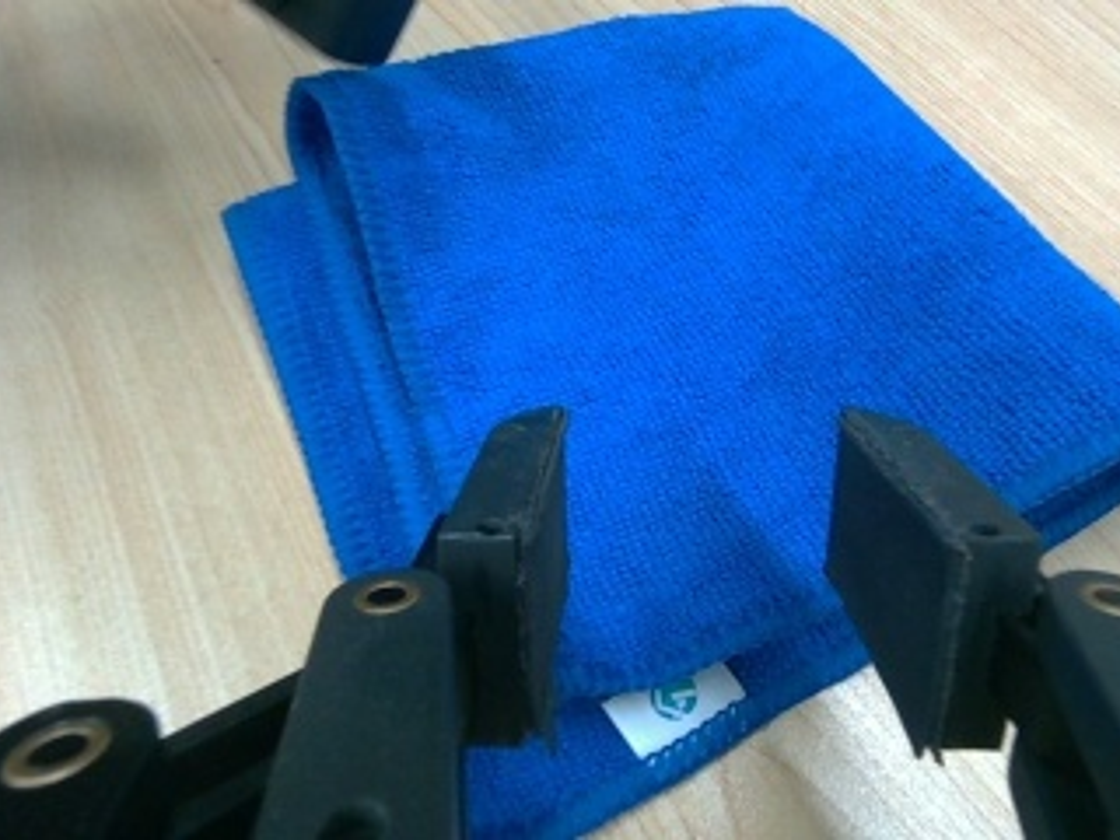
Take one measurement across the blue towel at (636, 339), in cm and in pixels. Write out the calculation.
True span ≈ 15.0 cm
Edges: (330, 528), (947, 148)
Span in the image = √((947 − 330)² + (528 − 148)²) = 725 px
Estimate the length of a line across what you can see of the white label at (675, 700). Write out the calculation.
True span ≈ 2.0 cm
Edges: (620, 734), (725, 671)
Span in the image = √((725 − 620)² + (734 − 671)²) = 122 px
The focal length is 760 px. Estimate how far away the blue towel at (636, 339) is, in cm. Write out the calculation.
Depth = focal length × true span ÷ span in the image = 760 × 15.0 ÷ 725 = 15.7 cm
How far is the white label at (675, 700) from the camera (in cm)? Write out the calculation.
Depth = focal length × true span ÷ span in the image = 760 × 2.0 ÷ 122 = 12.5 cm
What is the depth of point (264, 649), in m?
0.141
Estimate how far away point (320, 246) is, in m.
0.167
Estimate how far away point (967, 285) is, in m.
0.143
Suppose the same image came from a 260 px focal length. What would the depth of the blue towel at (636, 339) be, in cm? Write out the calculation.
Depth = focal length × true span ÷ span in the image = 260 × 15.0 ÷ 725 = 5.4 cm
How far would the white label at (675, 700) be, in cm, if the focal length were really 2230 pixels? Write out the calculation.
Depth = focal length × true span ÷ span in the image = 2230 × 2.0 ÷ 122 = 36.6 cm
